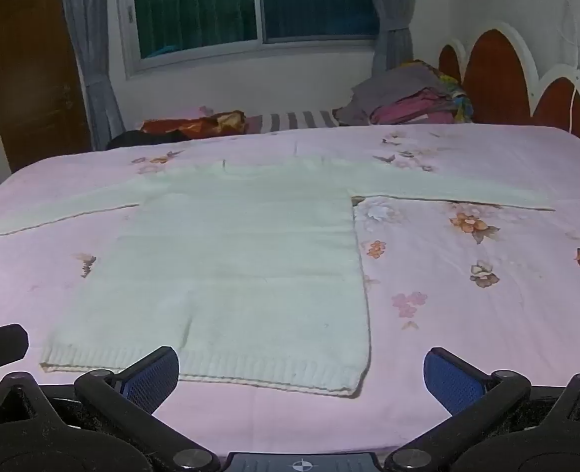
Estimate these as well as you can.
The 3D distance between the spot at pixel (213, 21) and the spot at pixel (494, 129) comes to 184 cm.
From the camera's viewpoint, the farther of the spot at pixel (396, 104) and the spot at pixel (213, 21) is the spot at pixel (213, 21).
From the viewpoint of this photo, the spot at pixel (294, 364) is 32 cm away.
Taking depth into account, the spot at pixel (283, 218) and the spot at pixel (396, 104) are 138 cm apart.
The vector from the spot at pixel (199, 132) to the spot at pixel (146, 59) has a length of 90 cm.
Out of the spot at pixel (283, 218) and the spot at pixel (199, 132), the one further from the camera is the spot at pixel (199, 132).
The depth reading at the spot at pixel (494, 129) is 92 cm.
